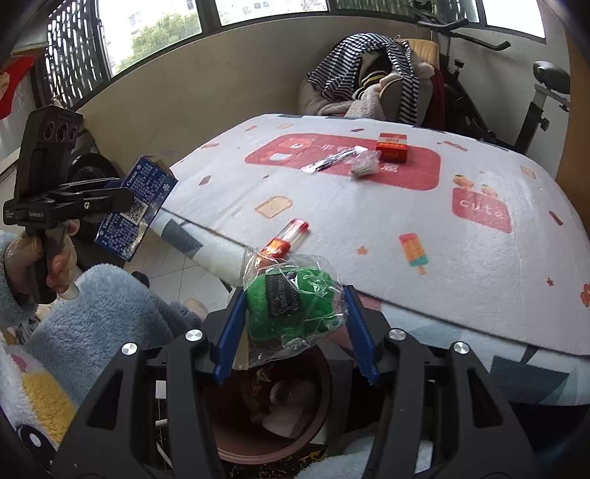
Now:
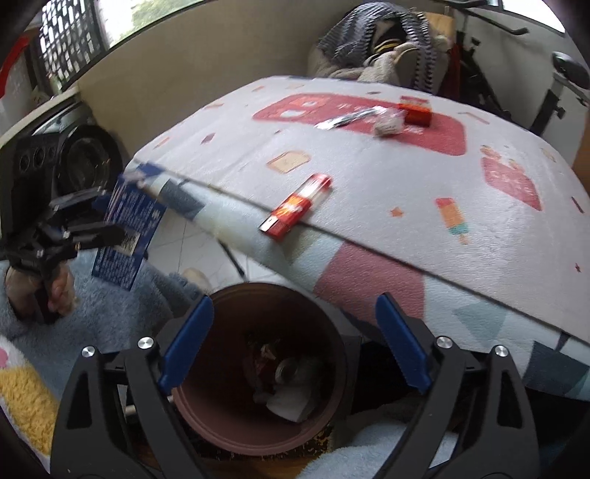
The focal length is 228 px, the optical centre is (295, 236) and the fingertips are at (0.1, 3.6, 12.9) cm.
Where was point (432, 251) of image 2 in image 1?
[391, 283]
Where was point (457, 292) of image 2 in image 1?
[412, 316]
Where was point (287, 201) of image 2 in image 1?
[270, 244]
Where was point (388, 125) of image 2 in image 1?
[364, 167]
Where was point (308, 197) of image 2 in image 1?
[287, 241]
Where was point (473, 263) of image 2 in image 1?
[430, 290]
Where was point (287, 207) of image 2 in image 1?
[270, 250]
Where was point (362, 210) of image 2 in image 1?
[332, 250]
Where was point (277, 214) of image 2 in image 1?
[261, 256]
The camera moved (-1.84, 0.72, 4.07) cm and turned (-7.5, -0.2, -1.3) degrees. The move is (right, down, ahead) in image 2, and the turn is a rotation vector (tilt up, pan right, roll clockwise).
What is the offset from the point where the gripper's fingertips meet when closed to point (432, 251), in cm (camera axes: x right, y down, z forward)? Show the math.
In image 1: (391, 283)
Lens distortion: too large to triangulate
Depth by eye ~ 14.8 cm
Right of the camera ~ 10.3 cm
Down from the camera ~ 1.2 cm
Offset = (right, down, depth) - fingertips = (10.3, 1.2, 14.8) - (0.1, 3.6, 12.9) = (10.2, -2.4, 1.9) cm
Would the fingertips close on that exact spot? no
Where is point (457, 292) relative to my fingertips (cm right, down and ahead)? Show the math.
In image 1: (412, 316)
Lens distortion: too large to triangulate
Depth by eye ~ 12.5 cm
Right of the camera ~ 11.3 cm
Down from the camera ~ 3.9 cm
Offset = (right, down, depth) - fingertips = (11.3, 3.9, 12.5) - (0.1, 3.6, 12.9) = (11.2, 0.3, -0.4) cm
Would the fingertips close on that exact spot? no
